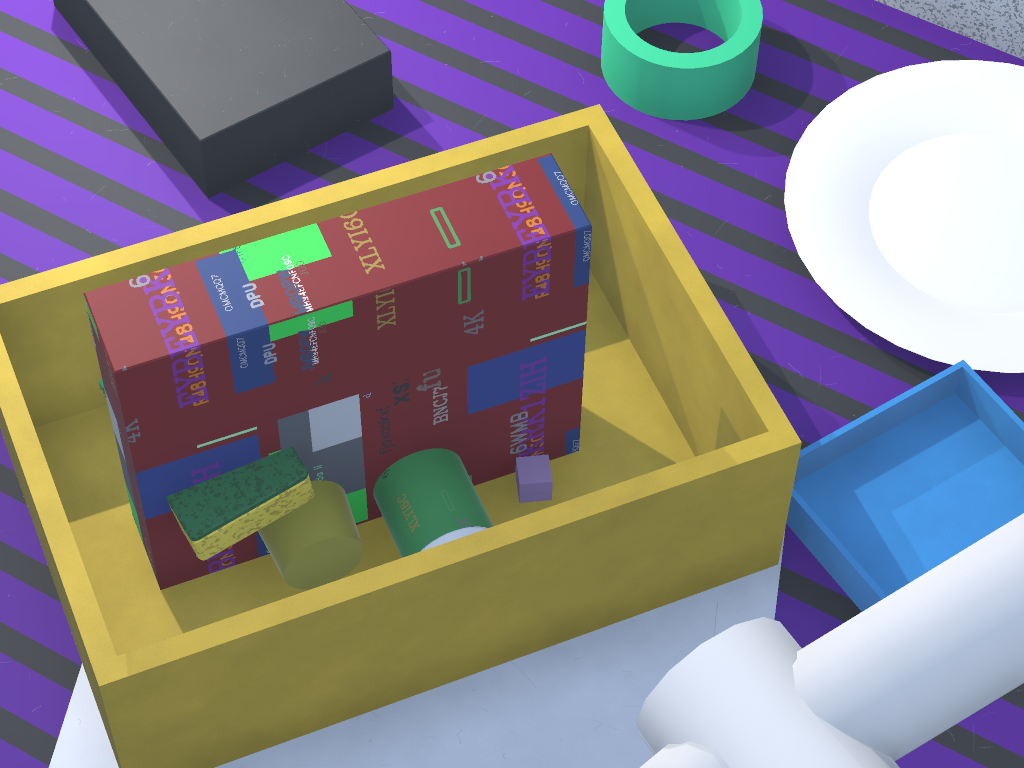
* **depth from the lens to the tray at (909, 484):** 1.3 m
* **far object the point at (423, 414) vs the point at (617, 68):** the point at (617, 68)
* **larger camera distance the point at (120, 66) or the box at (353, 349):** the point at (120, 66)
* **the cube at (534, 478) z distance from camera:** 1.3 m
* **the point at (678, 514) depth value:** 1.2 m
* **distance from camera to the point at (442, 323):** 1.2 m
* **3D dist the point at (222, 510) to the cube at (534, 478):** 0.2 m
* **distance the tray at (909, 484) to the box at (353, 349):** 0.4 m
